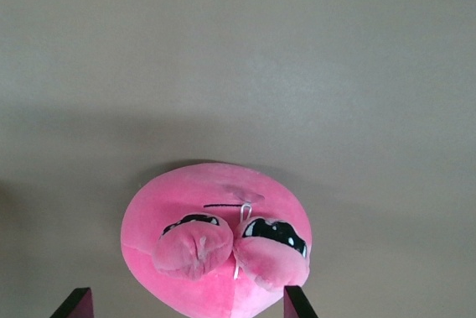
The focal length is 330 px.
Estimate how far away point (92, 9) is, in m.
0.349
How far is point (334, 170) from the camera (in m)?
0.377
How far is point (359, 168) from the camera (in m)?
0.376
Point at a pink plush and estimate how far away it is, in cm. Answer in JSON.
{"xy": [219, 245], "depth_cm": 20.5}
